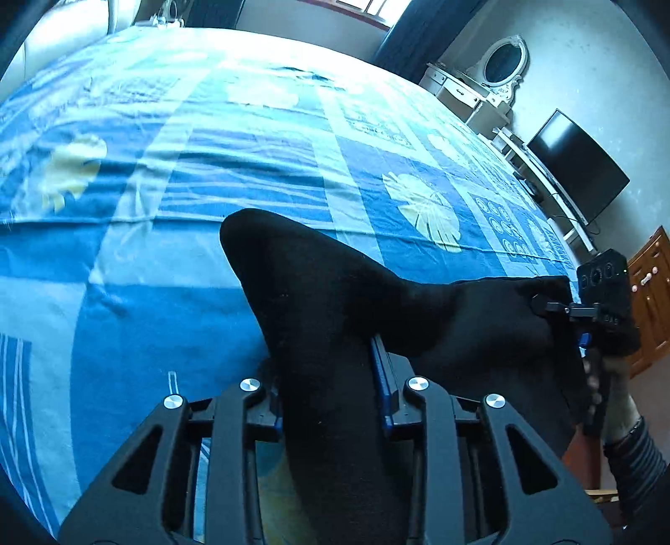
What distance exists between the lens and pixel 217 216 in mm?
177

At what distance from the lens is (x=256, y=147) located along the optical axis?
0.802 feet

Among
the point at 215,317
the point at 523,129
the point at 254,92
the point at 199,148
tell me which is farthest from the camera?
the point at 523,129

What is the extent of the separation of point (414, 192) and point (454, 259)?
0.108 m

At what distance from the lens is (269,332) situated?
0.335 feet

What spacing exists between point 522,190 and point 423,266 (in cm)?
89.1

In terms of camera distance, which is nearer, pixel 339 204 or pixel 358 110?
pixel 339 204

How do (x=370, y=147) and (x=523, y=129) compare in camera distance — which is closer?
(x=370, y=147)

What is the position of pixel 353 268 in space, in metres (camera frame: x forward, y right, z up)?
(0.121, 0.009, 0.001)

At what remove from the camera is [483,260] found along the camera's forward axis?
301mm

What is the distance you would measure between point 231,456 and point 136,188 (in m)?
0.213

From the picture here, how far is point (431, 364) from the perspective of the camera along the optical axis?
0.149 metres

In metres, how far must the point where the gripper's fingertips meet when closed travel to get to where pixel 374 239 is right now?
0.123

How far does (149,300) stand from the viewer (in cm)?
12.4

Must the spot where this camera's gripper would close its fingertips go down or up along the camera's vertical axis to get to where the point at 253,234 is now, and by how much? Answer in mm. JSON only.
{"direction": "up", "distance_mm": 50}

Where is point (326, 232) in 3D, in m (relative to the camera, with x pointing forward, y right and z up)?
(0.210, -0.007, 0.031)

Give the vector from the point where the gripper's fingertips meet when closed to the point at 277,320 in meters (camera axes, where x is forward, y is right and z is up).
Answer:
(-0.028, -0.023, 0.014)

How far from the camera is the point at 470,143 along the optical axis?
76.8 cm

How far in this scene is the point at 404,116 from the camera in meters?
0.566

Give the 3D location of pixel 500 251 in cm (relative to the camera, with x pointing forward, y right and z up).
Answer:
(34.2, 25.7, 3.0)

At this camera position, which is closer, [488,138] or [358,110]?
[358,110]

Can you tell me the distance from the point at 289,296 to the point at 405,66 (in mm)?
3231

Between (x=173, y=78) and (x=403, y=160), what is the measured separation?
0.443 meters

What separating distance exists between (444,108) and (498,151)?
3.226 feet

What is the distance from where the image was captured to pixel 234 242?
10.5 centimetres

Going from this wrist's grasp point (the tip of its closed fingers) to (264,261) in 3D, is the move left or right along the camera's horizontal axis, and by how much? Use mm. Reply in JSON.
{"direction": "left", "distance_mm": 29}

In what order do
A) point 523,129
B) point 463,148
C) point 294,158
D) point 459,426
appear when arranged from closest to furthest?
1. point 459,426
2. point 294,158
3. point 463,148
4. point 523,129
